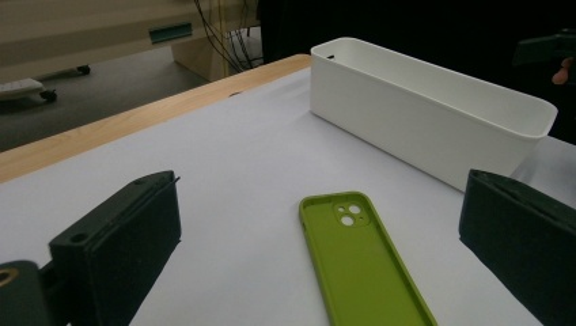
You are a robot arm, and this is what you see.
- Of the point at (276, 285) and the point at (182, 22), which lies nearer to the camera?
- The point at (276, 285)
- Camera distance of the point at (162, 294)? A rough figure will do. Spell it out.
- Twenty-three centimetres
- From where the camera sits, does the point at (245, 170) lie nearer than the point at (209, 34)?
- Yes
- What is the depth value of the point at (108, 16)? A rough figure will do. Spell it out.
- One hundred twenty centimetres
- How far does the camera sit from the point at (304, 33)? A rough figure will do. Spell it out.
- One hundred thirty-four centimetres
